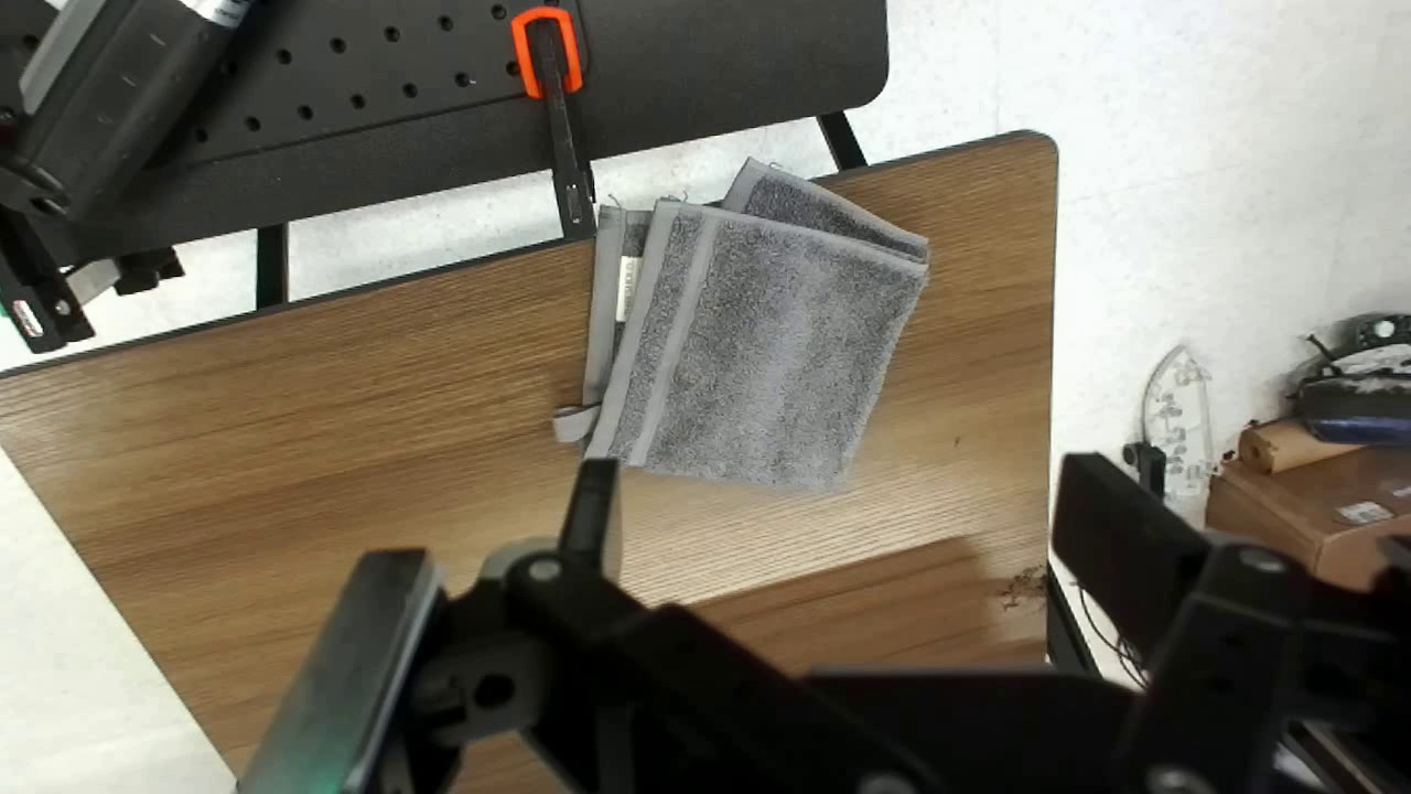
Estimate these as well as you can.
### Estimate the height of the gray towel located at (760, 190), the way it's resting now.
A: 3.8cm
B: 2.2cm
B

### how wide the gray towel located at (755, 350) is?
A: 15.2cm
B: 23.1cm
A

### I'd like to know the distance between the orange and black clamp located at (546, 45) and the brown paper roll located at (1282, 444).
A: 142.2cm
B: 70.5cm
A

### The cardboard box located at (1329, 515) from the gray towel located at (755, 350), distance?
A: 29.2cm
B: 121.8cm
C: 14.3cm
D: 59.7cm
B

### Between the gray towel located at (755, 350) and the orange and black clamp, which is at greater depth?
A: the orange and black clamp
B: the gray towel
B

